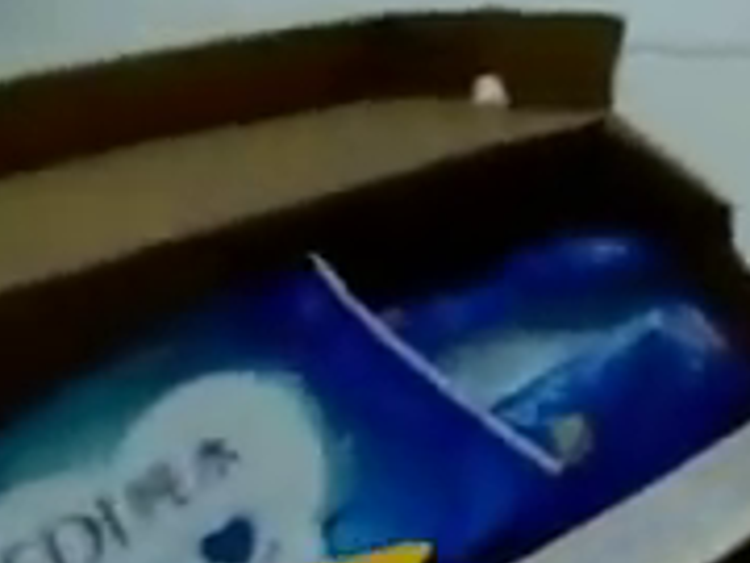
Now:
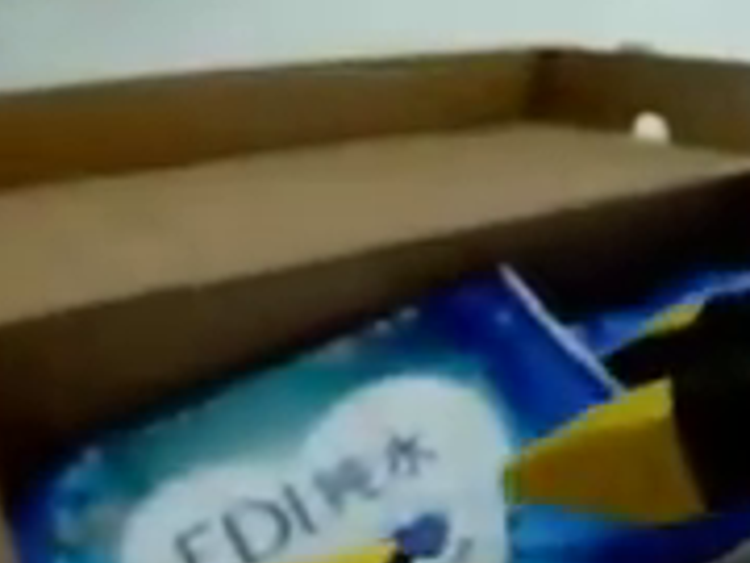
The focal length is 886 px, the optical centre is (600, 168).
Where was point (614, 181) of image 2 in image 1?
[433, 150]
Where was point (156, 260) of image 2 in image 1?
out of view
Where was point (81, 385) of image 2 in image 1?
out of view
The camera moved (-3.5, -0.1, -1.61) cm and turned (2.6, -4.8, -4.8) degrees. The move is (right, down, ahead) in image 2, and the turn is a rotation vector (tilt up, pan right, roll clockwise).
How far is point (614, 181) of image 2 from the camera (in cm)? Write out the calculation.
Same point in image 1: (433, 150)
Lens distortion: small
Without the rotation = (433, 150) rotated by (-2.6, 4.8, 4.8) degrees = (509, 180)
Parallax in x = 509 − 614 = -105 px
Pixels from centre = 509 − 600 = -91 px
Depth = (focal length × move right − pixels from centre × move ahead) / parallax = (886 × (-3.5) − (-91) × (-1.61)) / (-105) = (-3101 − 146.51) / (-105) = -3247.51 / (-105) = 30.9 cm
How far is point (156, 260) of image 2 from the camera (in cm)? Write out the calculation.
Same point in image 1: out of view, so can't triangulate
Estimated depth ≈ 21.8 cm
